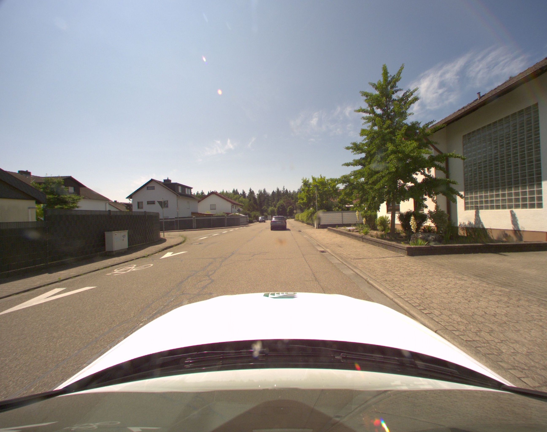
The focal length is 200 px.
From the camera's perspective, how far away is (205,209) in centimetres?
5268

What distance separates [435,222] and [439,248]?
10.7 ft

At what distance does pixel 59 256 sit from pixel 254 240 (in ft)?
27.6

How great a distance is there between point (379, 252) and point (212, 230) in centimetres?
2187

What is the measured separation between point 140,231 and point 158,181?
29059mm

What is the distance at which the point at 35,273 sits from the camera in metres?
6.23

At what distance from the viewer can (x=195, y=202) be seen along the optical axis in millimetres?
43273

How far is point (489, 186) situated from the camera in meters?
9.77

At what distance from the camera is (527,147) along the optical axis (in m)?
8.29

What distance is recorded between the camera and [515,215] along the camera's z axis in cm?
869

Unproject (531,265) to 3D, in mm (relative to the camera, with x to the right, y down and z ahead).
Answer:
(6364, 1250, 5128)

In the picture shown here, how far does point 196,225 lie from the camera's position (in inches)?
1229

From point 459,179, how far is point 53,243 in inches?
729

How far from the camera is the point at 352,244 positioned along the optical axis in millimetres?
9984

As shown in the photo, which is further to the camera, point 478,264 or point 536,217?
point 536,217

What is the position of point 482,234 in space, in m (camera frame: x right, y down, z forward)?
(8.54, 0.81, 8.51)

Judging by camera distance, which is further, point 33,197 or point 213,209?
point 213,209

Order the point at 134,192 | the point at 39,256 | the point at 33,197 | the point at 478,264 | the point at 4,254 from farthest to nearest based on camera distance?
1. the point at 134,192
2. the point at 33,197
3. the point at 39,256
4. the point at 4,254
5. the point at 478,264

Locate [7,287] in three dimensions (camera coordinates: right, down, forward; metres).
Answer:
(-6.66, 1.76, 5.04)

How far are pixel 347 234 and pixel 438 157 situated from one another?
6069 millimetres

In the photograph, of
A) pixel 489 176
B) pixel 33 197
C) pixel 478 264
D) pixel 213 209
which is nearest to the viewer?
pixel 478 264

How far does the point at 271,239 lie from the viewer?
13.3 metres

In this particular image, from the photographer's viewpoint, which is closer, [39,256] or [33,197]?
[39,256]
